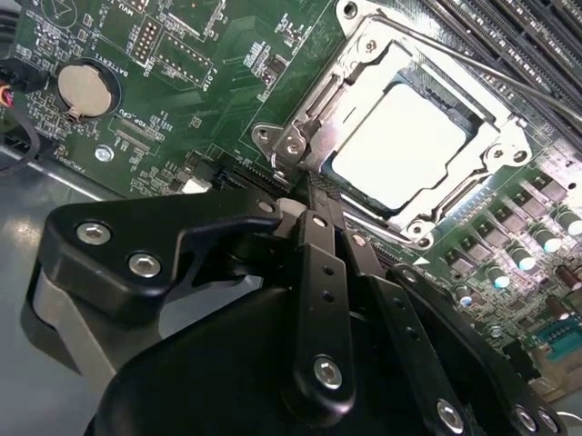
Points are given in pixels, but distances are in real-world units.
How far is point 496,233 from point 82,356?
171 mm

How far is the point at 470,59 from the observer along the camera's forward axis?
5.24 inches

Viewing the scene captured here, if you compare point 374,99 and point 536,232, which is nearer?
point 374,99

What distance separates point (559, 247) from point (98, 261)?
20.6 cm

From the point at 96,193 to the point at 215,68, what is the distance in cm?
8.0

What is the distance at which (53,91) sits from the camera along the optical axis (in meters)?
0.144

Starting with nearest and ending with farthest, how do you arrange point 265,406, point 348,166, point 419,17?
point 265,406, point 419,17, point 348,166

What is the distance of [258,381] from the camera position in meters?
0.065

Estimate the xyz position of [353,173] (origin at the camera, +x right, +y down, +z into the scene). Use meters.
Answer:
(0.027, -0.017, 0.152)

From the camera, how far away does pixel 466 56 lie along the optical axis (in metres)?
0.133

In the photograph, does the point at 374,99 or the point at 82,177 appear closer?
the point at 374,99

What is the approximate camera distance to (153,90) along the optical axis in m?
0.144

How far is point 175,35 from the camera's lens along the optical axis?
0.436 feet

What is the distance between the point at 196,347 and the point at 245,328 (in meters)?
0.012

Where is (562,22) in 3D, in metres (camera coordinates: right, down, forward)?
(0.096, -0.068, 0.126)

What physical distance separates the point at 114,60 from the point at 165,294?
0.359 feet

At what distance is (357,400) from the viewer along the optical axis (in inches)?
2.74

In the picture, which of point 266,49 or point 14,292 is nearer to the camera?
point 266,49

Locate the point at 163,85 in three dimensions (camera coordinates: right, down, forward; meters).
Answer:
(-0.050, -0.052, 0.143)

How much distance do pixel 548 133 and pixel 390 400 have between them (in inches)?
5.39

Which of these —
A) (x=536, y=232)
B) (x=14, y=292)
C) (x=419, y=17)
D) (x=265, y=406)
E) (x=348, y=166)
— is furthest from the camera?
(x=14, y=292)

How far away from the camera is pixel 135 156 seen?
0.159 m

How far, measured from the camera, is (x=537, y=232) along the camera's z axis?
17.5 centimetres
